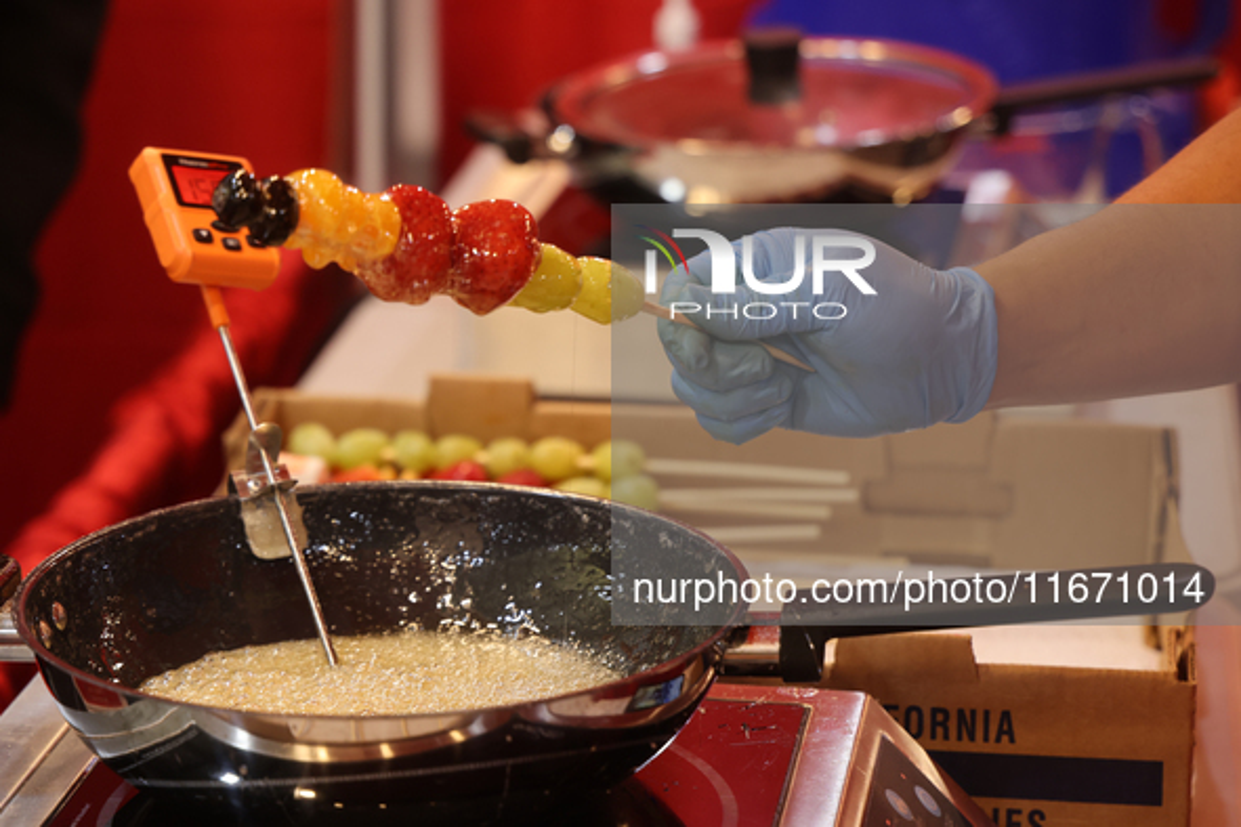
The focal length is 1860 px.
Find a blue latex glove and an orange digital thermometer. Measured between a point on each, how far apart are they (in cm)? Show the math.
Blue latex glove: pixel (849, 355), depth ≈ 83.9 cm
Orange digital thermometer: pixel (198, 221), depth ≈ 70.1 cm
Offset across the image ≈ 26.6 cm
Depth offset = 83.9 - 70.1 = 13.8 cm
Total distance = √(offset across the image² + depth offset²) = √(26.6² + 13.8²) = 30.0 cm
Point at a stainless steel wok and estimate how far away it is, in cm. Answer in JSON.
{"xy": [784, 120], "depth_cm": 132.1}
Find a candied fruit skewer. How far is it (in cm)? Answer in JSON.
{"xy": [427, 246], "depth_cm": 72.4}
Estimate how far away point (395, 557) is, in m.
0.796
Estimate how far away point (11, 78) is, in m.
1.226
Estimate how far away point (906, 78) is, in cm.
136.5
